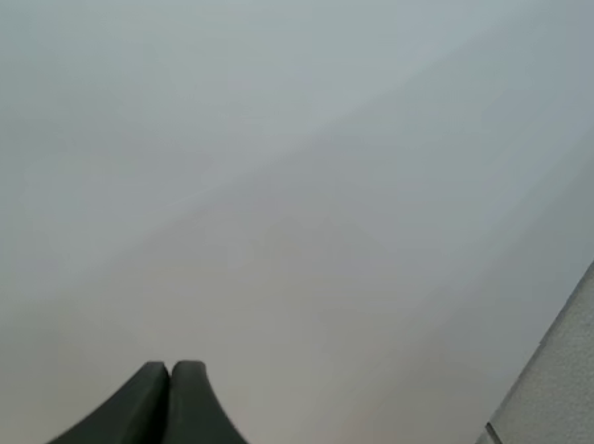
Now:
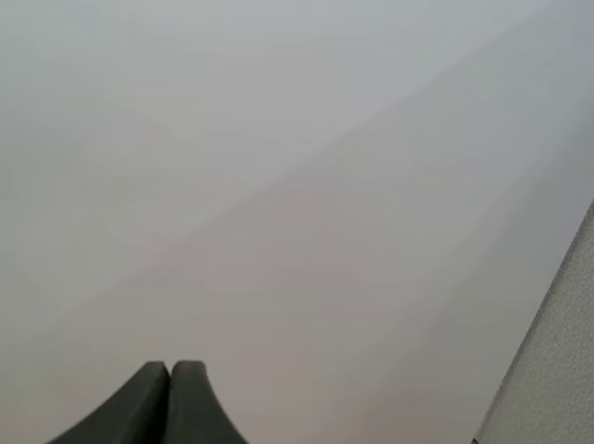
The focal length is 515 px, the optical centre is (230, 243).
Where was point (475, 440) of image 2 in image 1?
[489, 424]
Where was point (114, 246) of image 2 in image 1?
[121, 216]
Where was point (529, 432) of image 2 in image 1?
[551, 420]
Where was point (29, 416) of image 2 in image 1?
[27, 394]
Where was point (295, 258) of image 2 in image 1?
[319, 234]
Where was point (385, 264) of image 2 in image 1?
[415, 243]
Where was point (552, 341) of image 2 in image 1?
[584, 328]
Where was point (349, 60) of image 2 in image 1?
[397, 9]
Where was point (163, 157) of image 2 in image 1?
[178, 118]
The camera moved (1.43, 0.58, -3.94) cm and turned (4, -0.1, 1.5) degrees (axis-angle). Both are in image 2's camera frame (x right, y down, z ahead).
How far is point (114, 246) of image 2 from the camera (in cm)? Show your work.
Match in image 1: (121, 216)
Lens distortion: small
Corrected for the turn = (121, 216) rotated by (-4, 0.1, -1.5) degrees = (122, 255)
Parallax in y = 255 - 246 = 9 px, too small to triangulate
Depth ≈ 40.0 cm
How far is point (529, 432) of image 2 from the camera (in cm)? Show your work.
Match in image 1: (551, 420)
Lens distortion: small
Corrected for the turn = (551, 420) rotated by (-4, 0.1, -1.5) degrees = (566, 453)
Parallax in x = 566 - 529 = 37 px
Pixels from centre = 566 - 230 = 336 px
Depth = (focal length * move right - pixels from centre * move ahead) / parallax = (515 * 1.43 - 336 * (-3.94)) / 37 = (736.45 - (-1323.84)) / 37 = 2060.29 / 37 = 55.7 cm
